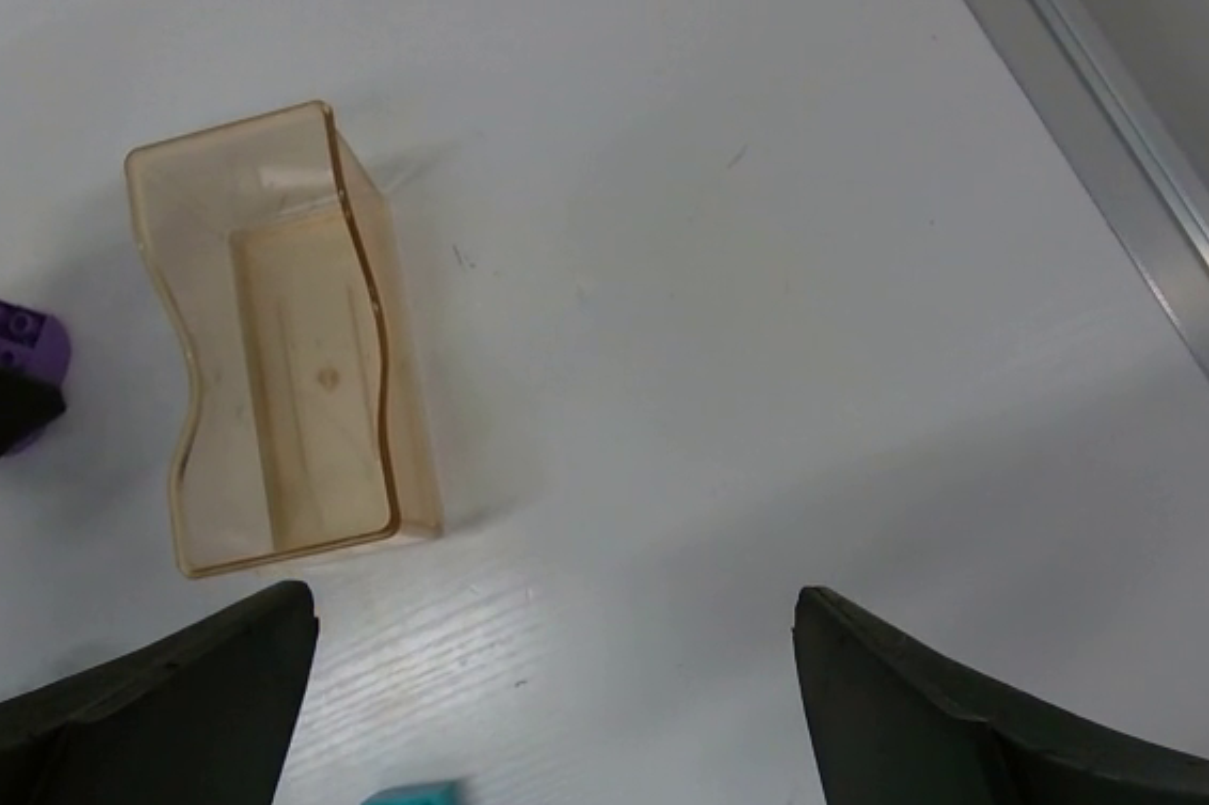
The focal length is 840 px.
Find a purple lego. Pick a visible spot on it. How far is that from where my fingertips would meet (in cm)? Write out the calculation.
Where the fingertips would meet: at (549, 605), depth: about 14.9 cm
Purple lego: at (24, 342), depth: about 34.8 cm
Ahead = object depth - fingertip depth = 34.8 - 14.9 = 19.9 cm
Right of the fingertips: about -22.9 cm
Down from the fingertips: about -8.4 cm
Straight-line distance = sqrt(ahead^2 + right^2 + down^2) = sqrt(19.9^2 + (-22.9)^2 + (-8.4)^2) = 31.5 cm
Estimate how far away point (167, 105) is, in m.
0.38
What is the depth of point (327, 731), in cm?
33.7
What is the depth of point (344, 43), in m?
0.37
